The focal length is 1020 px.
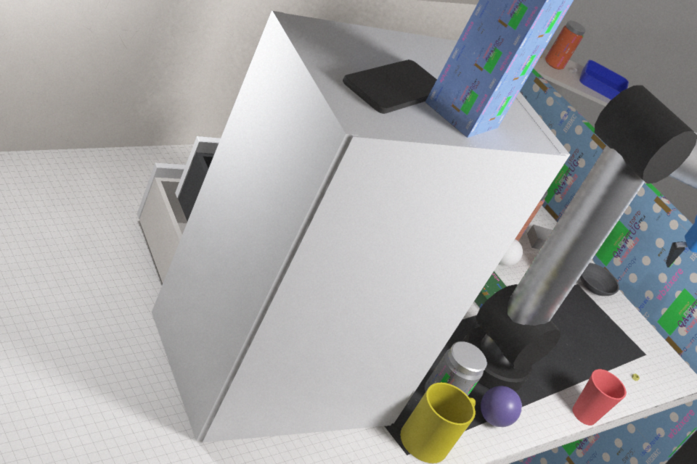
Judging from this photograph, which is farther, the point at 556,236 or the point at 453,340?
the point at 453,340

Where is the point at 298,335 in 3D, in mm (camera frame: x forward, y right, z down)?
(1332, -66, 135)

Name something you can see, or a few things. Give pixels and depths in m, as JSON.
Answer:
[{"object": "ball", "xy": [501, 406], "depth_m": 1.644}, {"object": "mug", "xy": [433, 429], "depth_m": 1.523}]

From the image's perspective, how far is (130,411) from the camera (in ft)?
4.644

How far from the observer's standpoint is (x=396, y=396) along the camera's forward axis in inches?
60.48

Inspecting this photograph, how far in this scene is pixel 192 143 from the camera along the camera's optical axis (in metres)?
1.951

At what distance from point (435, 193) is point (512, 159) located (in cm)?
10.5

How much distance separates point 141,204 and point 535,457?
4.192 feet

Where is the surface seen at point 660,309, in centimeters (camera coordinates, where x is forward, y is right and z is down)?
(218.1, 66.4, 16.6)

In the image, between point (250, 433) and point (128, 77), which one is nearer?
point (250, 433)

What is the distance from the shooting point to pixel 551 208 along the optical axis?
7.823ft

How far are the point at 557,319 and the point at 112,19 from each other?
999 millimetres

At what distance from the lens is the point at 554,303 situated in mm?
1662

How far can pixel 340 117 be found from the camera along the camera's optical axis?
3.716 feet

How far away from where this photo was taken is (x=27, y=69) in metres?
1.629

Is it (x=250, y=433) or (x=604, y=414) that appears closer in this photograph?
(x=250, y=433)

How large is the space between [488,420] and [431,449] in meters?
0.159

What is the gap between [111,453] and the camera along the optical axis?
135.1 cm
